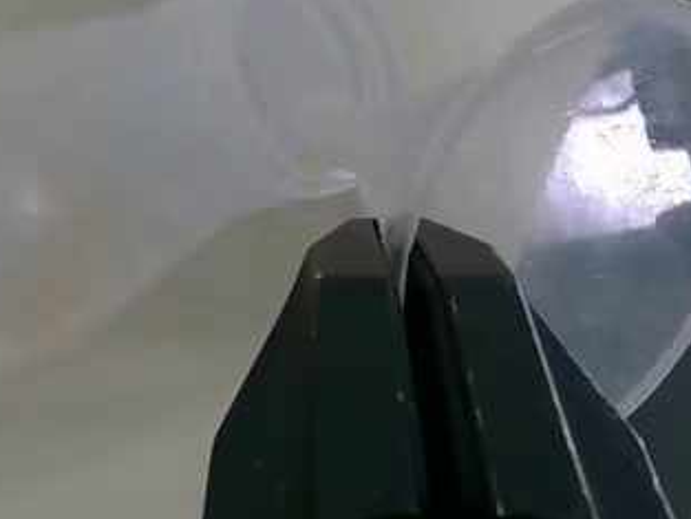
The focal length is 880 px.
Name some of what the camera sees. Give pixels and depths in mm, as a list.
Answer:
- funnel (597,184): 132 mm

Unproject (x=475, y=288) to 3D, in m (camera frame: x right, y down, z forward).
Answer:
(0.011, 0.002, 0.075)

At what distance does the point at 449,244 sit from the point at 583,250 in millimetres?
59

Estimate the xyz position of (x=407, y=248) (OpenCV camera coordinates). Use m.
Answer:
(0.006, -0.001, 0.087)

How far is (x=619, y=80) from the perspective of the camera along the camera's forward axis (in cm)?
12.4

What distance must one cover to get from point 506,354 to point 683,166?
82mm

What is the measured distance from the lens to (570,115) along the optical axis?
123 millimetres

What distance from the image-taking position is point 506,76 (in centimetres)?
11.5

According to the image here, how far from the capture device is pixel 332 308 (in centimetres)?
7.4

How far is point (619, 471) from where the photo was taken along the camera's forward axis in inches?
2.50

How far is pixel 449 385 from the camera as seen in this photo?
0.07 metres

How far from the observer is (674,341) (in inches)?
5.69

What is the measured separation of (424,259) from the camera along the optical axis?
81 millimetres
